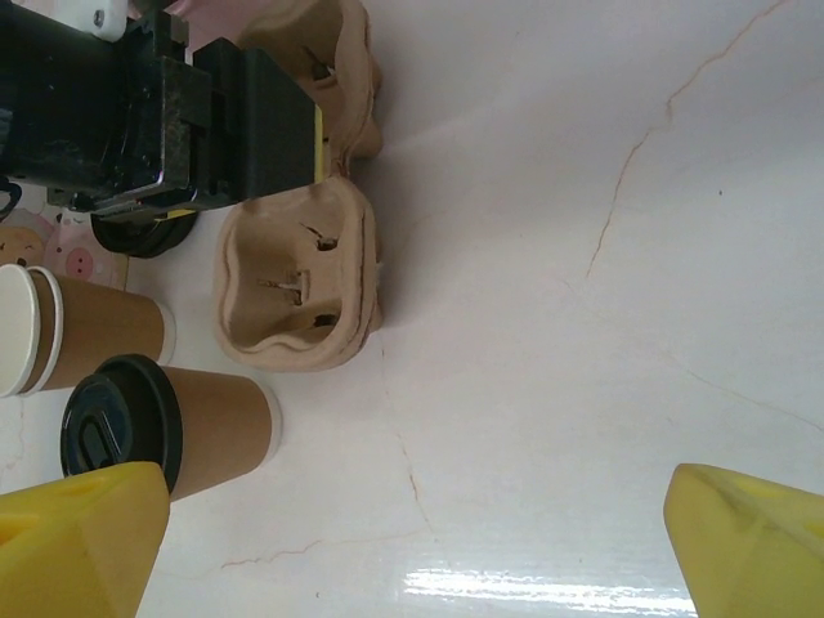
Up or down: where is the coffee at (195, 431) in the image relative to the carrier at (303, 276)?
down
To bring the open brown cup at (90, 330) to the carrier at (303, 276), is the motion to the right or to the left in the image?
right
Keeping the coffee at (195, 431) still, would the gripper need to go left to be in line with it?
yes
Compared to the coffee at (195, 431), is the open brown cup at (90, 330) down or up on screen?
up
